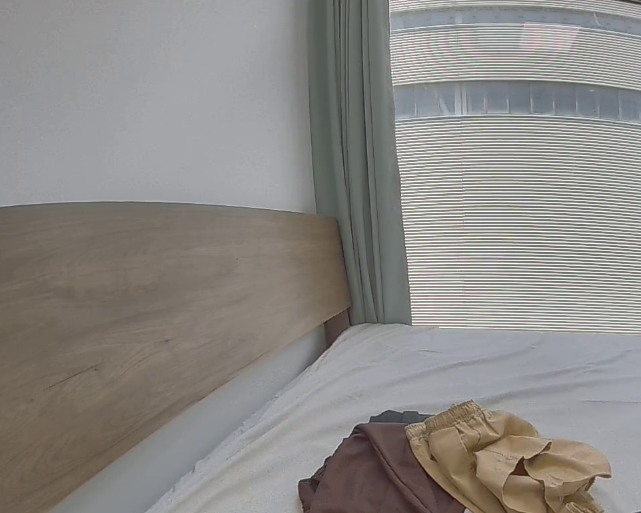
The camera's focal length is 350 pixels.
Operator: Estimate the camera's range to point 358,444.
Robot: 0.497 meters
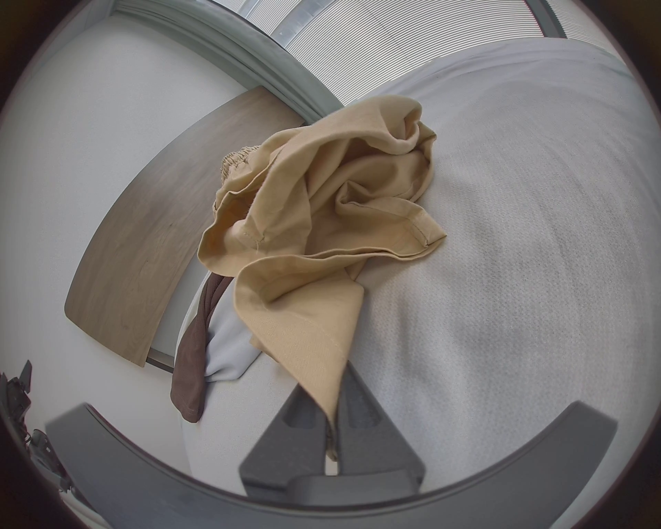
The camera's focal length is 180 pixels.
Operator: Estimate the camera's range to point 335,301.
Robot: 0.093 meters
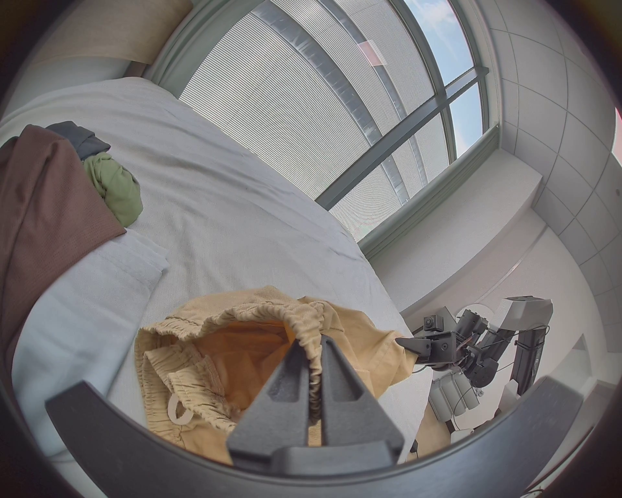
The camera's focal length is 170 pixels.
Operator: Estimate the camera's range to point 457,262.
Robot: 1.548 meters
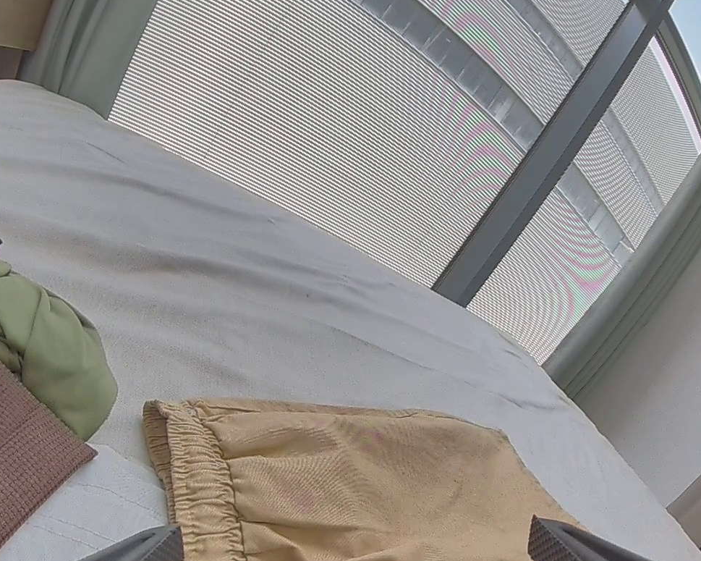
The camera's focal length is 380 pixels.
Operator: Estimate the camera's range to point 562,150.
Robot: 1.311 meters
